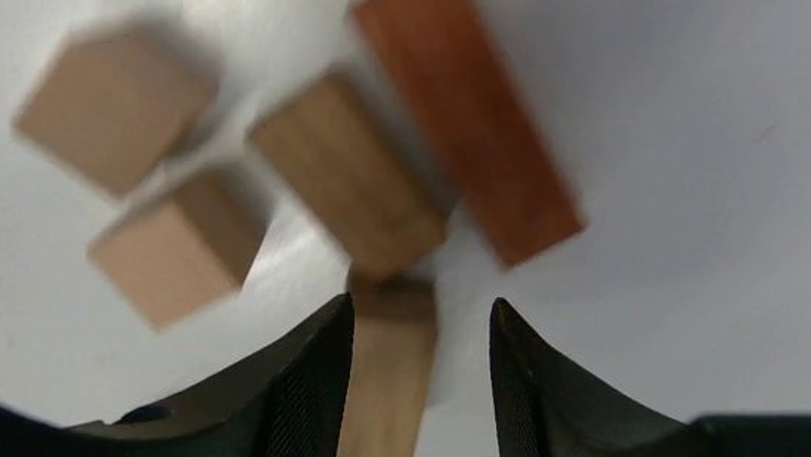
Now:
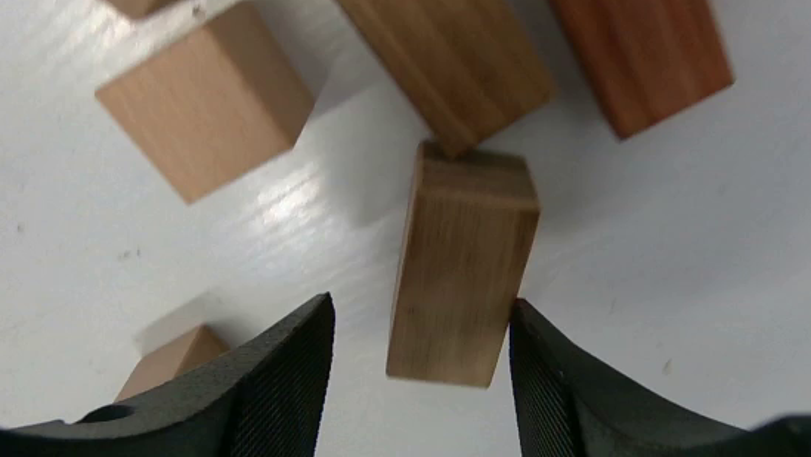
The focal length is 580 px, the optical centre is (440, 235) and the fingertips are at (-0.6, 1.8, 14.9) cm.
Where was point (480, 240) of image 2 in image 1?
[394, 352]
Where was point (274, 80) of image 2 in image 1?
[227, 234]
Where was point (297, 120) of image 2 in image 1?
[246, 261]
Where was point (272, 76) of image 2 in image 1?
[226, 230]
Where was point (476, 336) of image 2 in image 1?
[396, 425]
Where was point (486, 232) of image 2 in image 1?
[399, 345]
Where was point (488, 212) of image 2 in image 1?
[399, 330]
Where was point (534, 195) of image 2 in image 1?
[434, 317]
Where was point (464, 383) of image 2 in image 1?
out of view
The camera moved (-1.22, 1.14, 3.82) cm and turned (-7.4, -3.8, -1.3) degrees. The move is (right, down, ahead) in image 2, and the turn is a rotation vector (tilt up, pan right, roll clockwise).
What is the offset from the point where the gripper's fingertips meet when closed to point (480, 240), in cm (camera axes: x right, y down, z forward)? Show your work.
Same point in image 1: (394, 352)
Lens distortion: small
With the camera's turn undone = (394, 352) rotated by (7.4, 3.8, 1.3) degrees = (431, 275)
Disparity in x = 431 − 480 = -49 px
Pixels from centre = 431 − 440 = -9 px
Depth = (focal length × move right − pixels from centre × move ahead) / disparity = (580 × (-1.22) − (-9) × 3.82) / (-49) = (-707.6 − (-34.38)) / (-49) = -673.22 / (-49) = 13.7 cm
Right of the camera = (x − centre x) × depth / focal length = (480 − 440) × 13.7 / 580 = 0.9 cm
Down from the camera = (y − centre y) × depth / focal length = (240 − 235) × 13.7 / 580 = 0.1 cm
From the fingertips = (right, down, depth) − fingertips = (0.9, 0.1, 13.7) − (-0.6, 1.8, 14.9) = (1.5, -1.7, -1.2) cm
Between the fingers? no
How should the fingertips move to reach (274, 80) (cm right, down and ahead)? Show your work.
Same point in image 1: (227, 234)
Lens distortion: small
With the camera's turn undone = (227, 234) rotated by (7.4, 3.8, 1.3) degrees = (269, 155)
Disparity in y = 155 − 80 = 75 px
Pixels from centre = 155 − 235 = -80 px
Depth = (focal length × move down − pixels from centre × move ahead) / disparity = (580 × 1.14 − (-80) × 3.82) / 75 = (661.2 − (-305.6)) / 75 = 966.8 / 75 = 12.9 cm
Right of the camera = (x − centre x) × depth / focal length = (274 − 440) × 12.9 / 580 = -3.7 cm
Down from the camera = (y − centre y) × depth / focal length = (80 − 235) × 12.9 / 580 = -3.4 cm
From the fingertips = (right, down, depth) − fingertips = (-3.7, -3.4, 12.9) − (-0.6, 1.8, 14.9) = (-3.1, -5.2, -2.0) cm
Between the fingers? no
